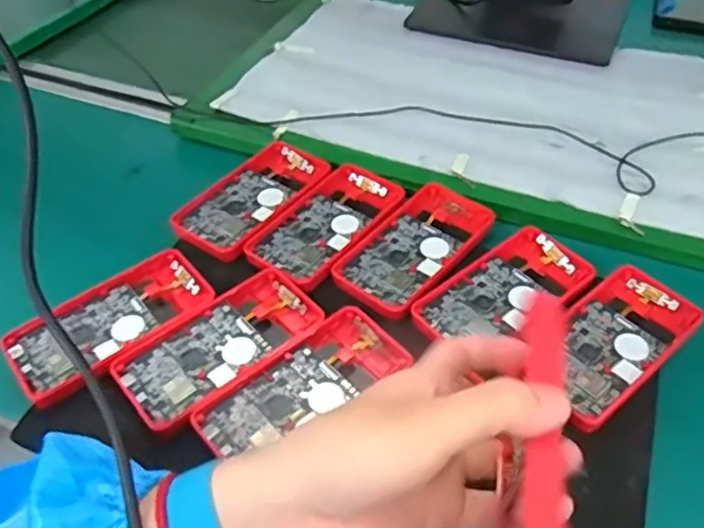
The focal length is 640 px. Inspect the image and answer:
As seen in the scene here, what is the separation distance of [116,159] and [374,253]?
0.291 m

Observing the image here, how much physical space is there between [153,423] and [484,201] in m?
0.297

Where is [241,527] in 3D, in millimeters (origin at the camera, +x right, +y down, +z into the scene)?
(-41, 99, 240)

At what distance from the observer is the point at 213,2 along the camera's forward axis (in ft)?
2.814

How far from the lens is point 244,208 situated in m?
0.495

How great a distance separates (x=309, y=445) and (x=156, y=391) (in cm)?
17.0

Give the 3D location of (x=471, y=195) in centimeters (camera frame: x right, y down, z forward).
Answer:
(9.7, -5.6, 51.3)

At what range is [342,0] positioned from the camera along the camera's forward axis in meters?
0.745

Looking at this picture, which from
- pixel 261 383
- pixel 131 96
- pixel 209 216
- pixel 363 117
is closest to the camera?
pixel 261 383

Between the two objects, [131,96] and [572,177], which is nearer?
[572,177]

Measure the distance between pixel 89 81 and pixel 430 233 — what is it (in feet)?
1.299

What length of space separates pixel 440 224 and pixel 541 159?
12.0 cm

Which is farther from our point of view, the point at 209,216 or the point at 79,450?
the point at 209,216

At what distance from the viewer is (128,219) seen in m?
0.640

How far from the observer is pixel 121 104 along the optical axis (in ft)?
2.004

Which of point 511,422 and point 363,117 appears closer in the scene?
point 511,422

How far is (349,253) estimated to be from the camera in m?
0.452

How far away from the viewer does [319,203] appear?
49.3 centimetres

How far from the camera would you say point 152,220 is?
656 mm

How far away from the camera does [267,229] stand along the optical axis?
471 millimetres

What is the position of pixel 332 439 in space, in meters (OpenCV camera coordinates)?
(-0.007, 0.066, 0.239)

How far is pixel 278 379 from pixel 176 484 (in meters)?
0.122

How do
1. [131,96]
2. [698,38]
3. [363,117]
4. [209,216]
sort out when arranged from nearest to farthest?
[209,216]
[363,117]
[131,96]
[698,38]
